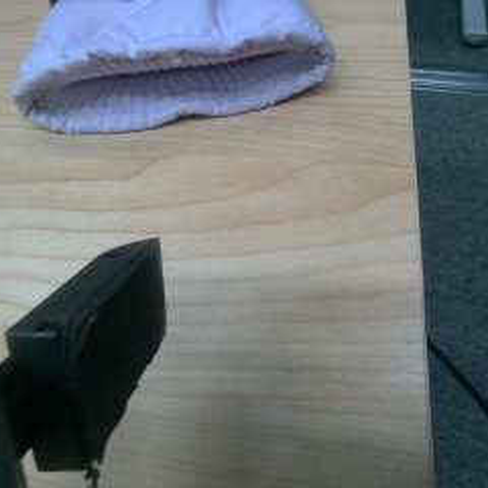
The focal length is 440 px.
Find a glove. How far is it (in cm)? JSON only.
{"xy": [135, 64], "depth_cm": 15.2}
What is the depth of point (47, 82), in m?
0.155
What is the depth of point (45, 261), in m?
0.139
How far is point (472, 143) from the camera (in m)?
1.029
